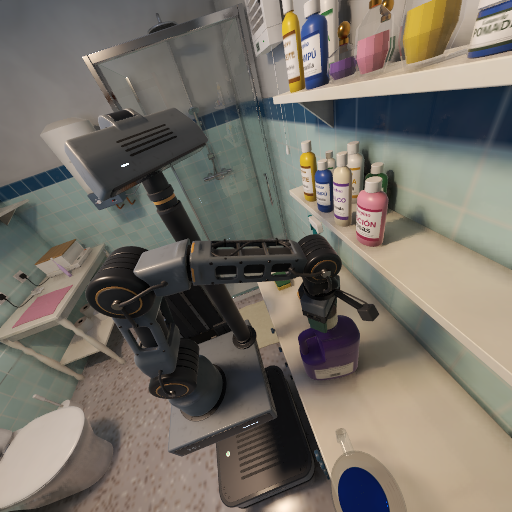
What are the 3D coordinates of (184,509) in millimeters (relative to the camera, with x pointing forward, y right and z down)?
(1110, -384, 1361)

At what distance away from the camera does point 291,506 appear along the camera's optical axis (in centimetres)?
102.1

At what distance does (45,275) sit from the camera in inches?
77.69

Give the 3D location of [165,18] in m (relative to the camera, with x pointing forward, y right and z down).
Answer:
(1.482, -0.649, -1.702)

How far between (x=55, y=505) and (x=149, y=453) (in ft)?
1.961

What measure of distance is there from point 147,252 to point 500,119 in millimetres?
572

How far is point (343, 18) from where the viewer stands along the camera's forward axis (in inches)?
19.55

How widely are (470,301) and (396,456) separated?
1.401ft

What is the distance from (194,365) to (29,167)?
2389 millimetres

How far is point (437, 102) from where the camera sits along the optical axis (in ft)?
1.197

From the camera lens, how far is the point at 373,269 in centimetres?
75.3

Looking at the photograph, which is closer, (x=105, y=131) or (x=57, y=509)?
(x=105, y=131)

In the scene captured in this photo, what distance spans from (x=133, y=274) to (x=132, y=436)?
179.9 centimetres

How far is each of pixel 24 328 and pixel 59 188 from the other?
1225 millimetres

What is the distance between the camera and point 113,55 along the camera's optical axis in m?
0.984

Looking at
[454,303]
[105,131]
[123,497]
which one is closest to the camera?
[105,131]

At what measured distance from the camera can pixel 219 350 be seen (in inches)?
29.02

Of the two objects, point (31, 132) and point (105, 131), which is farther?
point (31, 132)

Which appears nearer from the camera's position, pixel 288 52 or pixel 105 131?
pixel 105 131

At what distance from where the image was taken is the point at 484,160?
0.331m

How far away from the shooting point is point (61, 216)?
6.618ft

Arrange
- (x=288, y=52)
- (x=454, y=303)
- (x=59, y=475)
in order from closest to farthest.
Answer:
(x=454, y=303) < (x=288, y=52) < (x=59, y=475)

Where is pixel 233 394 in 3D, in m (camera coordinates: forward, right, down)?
(0.616, -0.067, 0.413)
